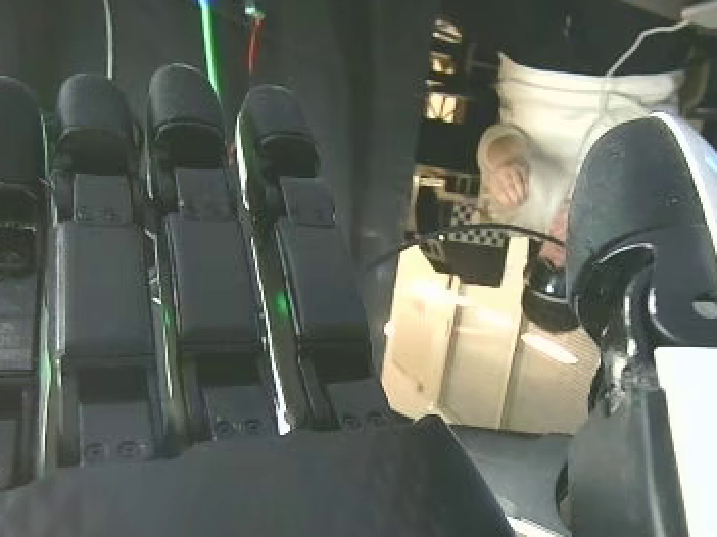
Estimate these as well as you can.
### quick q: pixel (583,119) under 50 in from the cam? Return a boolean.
false

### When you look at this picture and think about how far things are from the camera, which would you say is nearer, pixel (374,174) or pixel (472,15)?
Pixel (374,174) is nearer the lens.

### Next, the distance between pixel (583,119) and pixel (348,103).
It's about 25.5 in.

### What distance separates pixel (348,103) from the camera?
Estimated at 44.1 in.

